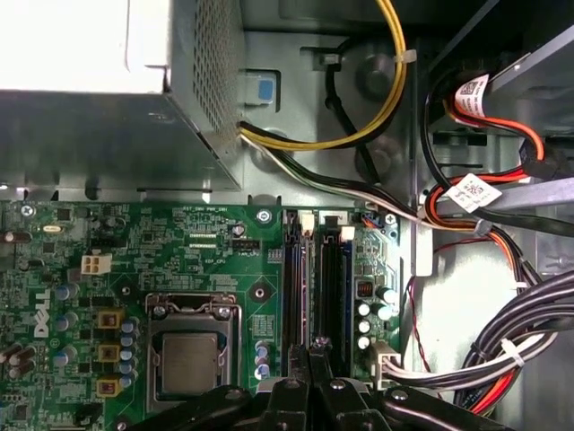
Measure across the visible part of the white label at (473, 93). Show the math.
True size ≈ 1.2 cm
Opposite edges: (456, 92), (483, 95)
Apparent size = √((483 - 456)² + (95 - 92)²) = 27 px
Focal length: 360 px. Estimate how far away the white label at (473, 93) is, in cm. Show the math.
Depth = focal length × true size / apparent size = 360 × 1.2 / 27 = 16.0 cm
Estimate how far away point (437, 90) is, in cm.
16.3
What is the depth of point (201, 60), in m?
0.09
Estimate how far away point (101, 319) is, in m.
0.19
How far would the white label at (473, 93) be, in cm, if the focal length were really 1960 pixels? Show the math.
Depth = focal length × true size / apparent size = 1960 × 1.2 / 27 = 87.1 cm
